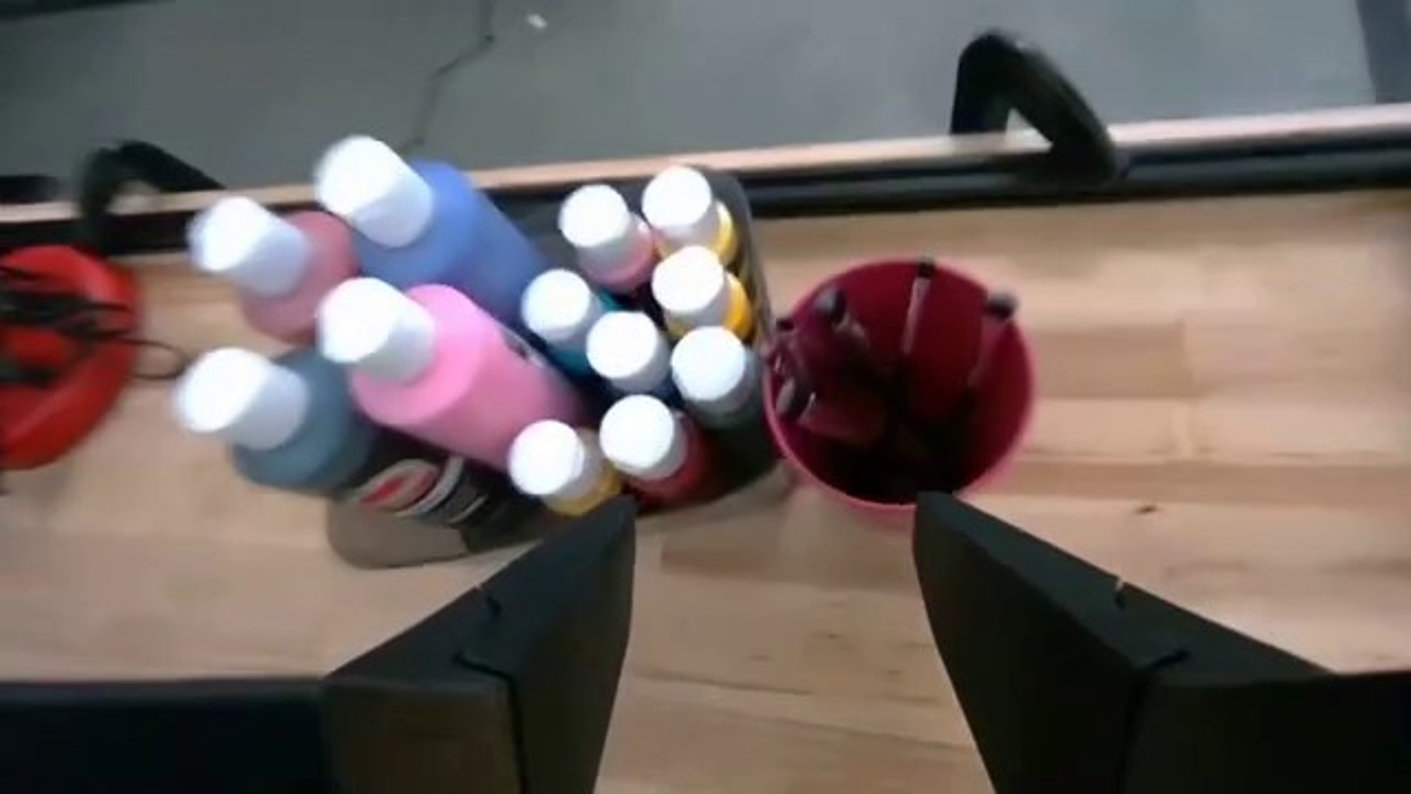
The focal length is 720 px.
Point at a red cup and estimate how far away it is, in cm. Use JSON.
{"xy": [911, 400], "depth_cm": 25.8}
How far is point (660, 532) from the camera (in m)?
0.34
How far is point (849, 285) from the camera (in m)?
0.23
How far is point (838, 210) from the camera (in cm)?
36.7
